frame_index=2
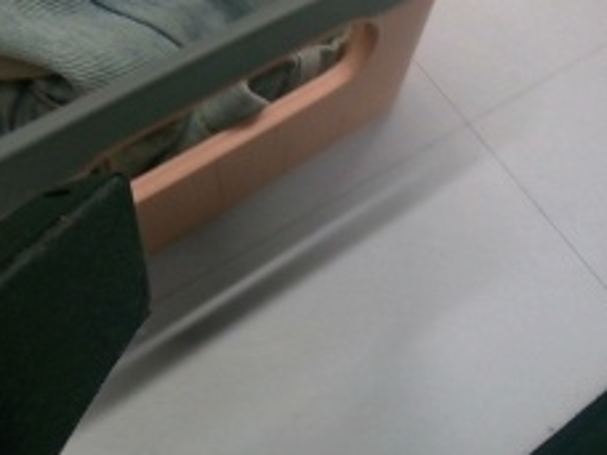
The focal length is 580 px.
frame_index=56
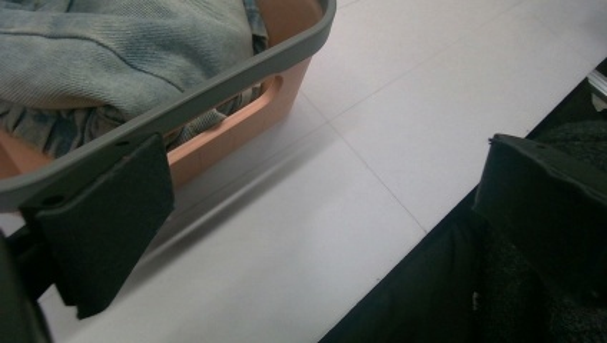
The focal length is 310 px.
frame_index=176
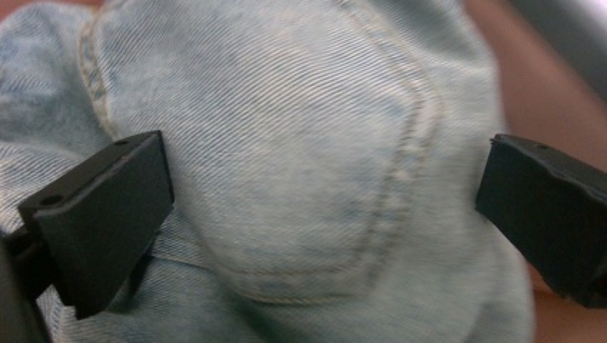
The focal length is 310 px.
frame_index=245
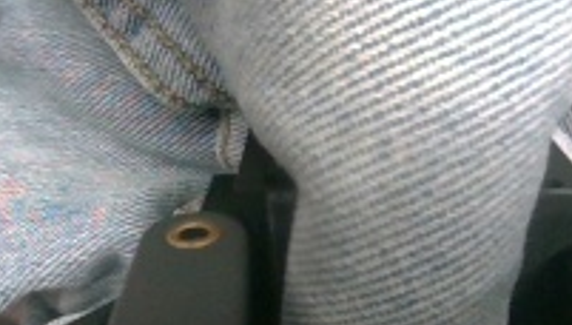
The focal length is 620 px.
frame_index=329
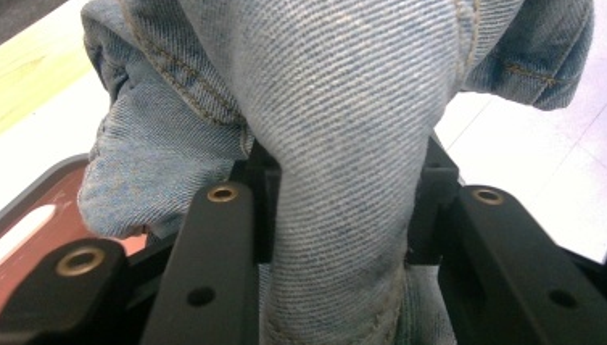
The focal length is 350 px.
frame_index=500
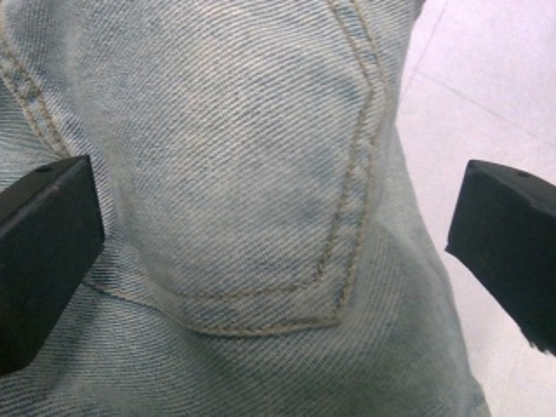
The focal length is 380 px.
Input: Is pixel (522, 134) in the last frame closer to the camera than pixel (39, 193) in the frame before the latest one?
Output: Yes.
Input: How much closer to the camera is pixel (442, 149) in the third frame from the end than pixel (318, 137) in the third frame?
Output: 0.8 inches.
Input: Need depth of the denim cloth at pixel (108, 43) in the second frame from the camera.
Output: 5.1 inches.
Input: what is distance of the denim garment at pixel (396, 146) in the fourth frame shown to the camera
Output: 2.5 inches.
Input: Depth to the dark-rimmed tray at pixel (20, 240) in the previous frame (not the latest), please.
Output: 11.6 inches.
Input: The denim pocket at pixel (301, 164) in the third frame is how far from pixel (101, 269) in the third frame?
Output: 1.9 inches.
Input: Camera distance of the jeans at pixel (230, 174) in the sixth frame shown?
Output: 2.8 inches.
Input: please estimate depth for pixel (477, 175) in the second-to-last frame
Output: 13.0 inches.
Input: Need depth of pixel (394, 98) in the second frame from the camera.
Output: 10.2 inches.
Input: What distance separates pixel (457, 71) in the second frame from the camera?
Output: 11.4 inches.
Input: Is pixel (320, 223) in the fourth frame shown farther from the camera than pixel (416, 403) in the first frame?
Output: No.
